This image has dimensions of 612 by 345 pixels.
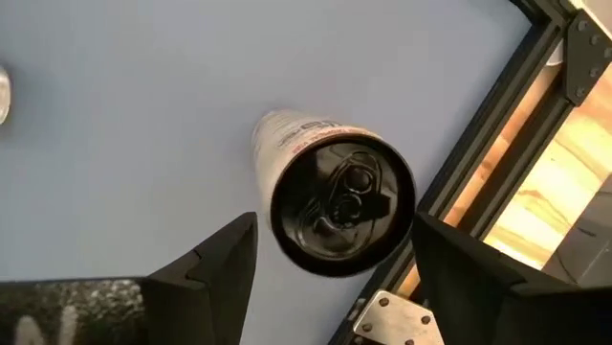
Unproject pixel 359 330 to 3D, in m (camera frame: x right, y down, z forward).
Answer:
(0.040, 0.131, 0.258)

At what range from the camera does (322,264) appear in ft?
0.35

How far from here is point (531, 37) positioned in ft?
0.79

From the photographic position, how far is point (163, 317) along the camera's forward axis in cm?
4.7

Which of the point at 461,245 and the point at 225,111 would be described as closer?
the point at 461,245

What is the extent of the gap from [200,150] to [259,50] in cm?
8.2

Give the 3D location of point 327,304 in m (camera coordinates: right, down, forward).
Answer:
(0.014, 0.110, 0.260)

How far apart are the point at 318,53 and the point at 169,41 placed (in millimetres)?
101

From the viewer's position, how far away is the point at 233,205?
23.3cm

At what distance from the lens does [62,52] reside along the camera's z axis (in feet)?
0.64

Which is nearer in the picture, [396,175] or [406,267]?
[396,175]

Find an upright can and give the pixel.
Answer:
(329, 195)

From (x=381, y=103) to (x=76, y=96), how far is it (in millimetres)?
210

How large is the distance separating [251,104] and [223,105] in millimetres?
20

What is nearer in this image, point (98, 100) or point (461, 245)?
point (461, 245)

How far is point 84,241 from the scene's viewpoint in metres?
0.22

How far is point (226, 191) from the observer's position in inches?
9.03

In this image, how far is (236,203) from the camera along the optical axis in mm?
233
